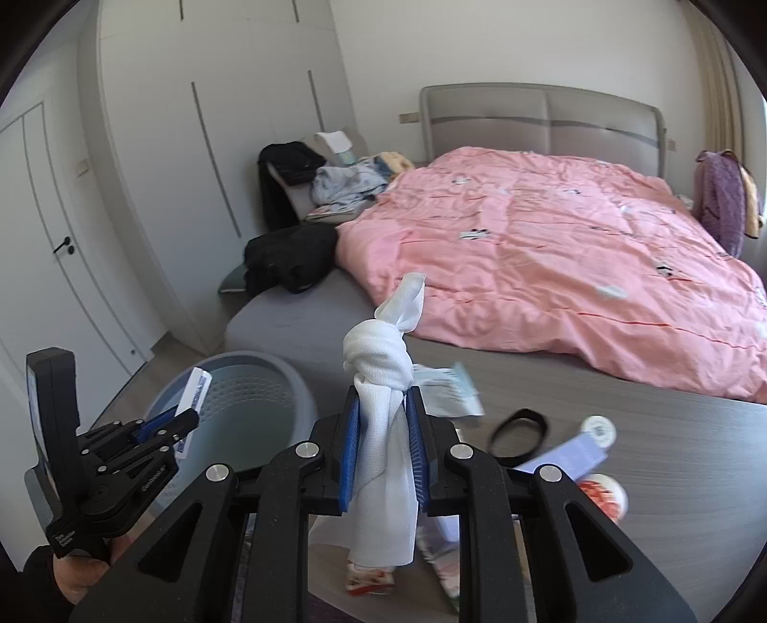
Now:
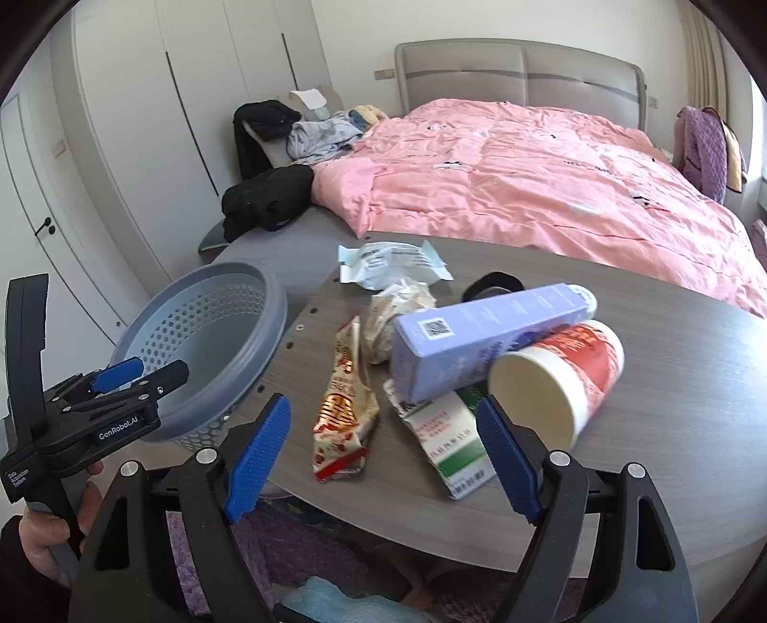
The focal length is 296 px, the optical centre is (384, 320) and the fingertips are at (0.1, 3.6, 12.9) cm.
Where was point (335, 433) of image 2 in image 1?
[369, 569]
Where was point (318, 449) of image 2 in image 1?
[352, 577]
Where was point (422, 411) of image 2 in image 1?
[446, 556]
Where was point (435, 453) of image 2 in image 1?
[453, 589]
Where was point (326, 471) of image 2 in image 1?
[358, 590]
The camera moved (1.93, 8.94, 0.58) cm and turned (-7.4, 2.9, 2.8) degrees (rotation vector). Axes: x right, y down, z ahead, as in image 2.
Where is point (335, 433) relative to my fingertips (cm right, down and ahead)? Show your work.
Match in image 1: (369, 569)
Lens distortion: too large to triangulate
Estimated depth ≈ 17.8 cm
Right of the camera ≈ -3.1 cm
Down from the camera ≈ 7.3 cm
From the fingertips = (right, down, depth) − fingertips = (-3.1, 7.3, 17.8) − (0.1, 3.6, 12.9) = (-3.2, 3.7, 4.9) cm
Between the fingers? no
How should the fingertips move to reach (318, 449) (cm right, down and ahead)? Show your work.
Match in image 1: (352, 577)
Lens distortion: too large to triangulate
Estimated depth ≈ 17.5 cm
Right of the camera ≈ -4.3 cm
Down from the camera ≈ 8.3 cm
From the fingertips = (right, down, depth) − fingertips = (-4.3, 8.3, 17.5) − (0.1, 3.6, 12.9) = (-4.4, 4.7, 4.6) cm
Between the fingers? no
